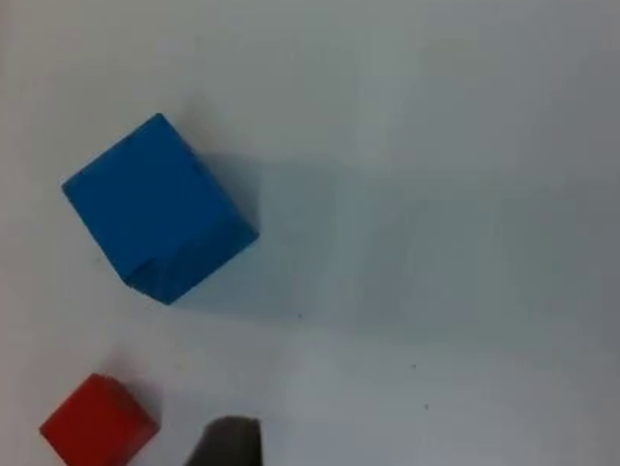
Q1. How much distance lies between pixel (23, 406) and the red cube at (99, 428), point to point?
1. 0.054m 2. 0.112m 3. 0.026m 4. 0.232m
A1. 1. 0.054m

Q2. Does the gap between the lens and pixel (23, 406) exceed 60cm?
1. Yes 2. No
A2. 2. No

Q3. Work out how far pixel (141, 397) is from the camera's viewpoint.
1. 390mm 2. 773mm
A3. 1. 390mm

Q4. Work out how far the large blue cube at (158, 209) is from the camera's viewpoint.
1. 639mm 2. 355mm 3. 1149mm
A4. 2. 355mm

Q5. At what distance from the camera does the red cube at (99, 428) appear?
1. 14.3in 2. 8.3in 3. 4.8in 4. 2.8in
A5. 1. 14.3in

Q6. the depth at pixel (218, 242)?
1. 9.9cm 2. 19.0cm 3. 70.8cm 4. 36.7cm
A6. 4. 36.7cm

